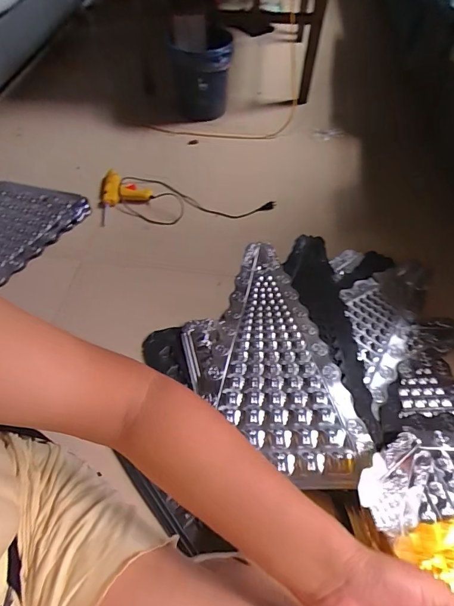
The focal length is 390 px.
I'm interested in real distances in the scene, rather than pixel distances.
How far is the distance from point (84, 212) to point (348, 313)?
2.843 feet

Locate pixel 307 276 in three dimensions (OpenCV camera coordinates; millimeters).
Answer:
(229, -75, 1106)

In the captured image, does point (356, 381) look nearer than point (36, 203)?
Yes

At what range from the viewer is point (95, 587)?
0.32 meters

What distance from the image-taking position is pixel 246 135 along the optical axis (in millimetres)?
1498

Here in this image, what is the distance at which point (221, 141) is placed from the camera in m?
1.52

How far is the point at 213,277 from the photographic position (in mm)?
1097

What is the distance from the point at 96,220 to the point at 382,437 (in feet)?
3.36

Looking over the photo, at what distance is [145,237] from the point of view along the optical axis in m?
1.20

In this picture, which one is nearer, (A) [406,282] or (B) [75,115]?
(A) [406,282]

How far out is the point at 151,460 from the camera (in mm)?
333

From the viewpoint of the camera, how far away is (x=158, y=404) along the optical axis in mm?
342

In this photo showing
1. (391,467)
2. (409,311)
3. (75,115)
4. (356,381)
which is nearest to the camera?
(391,467)

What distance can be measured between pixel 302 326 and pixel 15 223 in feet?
3.12

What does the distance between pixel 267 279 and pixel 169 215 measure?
0.41 meters

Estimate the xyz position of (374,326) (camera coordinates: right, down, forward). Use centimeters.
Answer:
(37.2, 5.9, 98.4)

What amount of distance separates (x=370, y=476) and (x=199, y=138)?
4.354 ft

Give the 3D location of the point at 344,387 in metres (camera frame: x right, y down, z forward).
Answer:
(0.258, 0.185, 0.856)

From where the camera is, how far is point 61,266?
112.8 centimetres

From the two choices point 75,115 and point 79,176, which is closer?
point 79,176

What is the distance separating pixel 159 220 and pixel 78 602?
107.4 cm

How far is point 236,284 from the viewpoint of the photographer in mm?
1090

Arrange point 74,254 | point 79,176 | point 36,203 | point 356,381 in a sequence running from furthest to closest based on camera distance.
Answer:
point 79,176 → point 36,203 → point 74,254 → point 356,381
